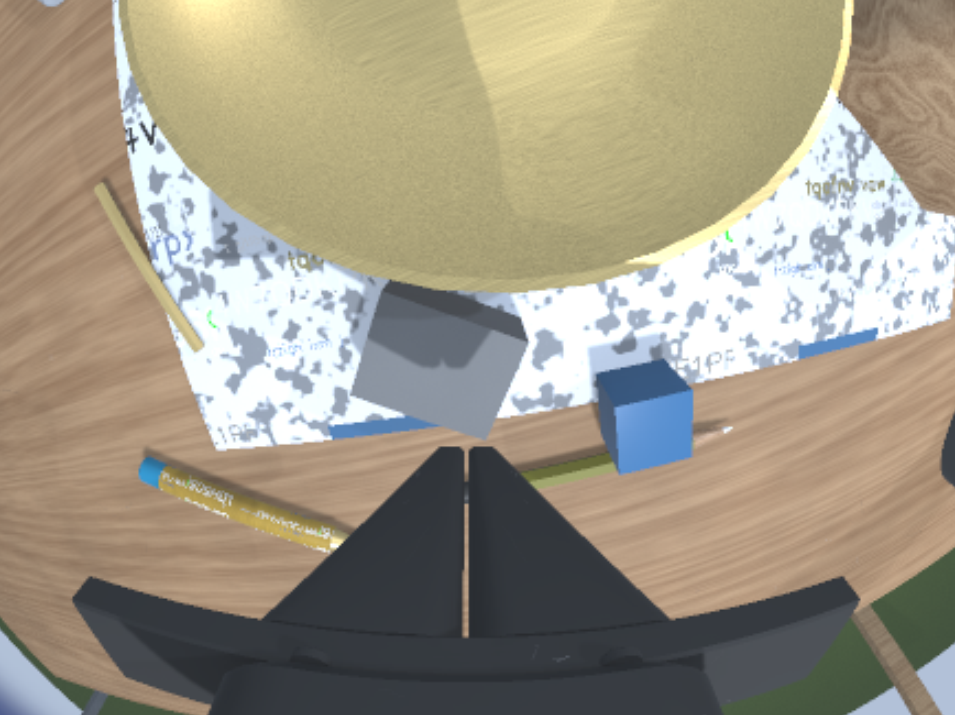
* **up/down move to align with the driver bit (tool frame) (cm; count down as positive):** -3.5
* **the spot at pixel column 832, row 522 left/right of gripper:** right
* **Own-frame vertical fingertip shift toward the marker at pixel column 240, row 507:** down
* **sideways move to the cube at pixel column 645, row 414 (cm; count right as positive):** 5.2
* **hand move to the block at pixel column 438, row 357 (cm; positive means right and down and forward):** [-0.7, -1.2, 3.3]
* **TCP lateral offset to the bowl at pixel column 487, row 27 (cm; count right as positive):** 0.6
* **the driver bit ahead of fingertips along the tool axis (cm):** 5.3
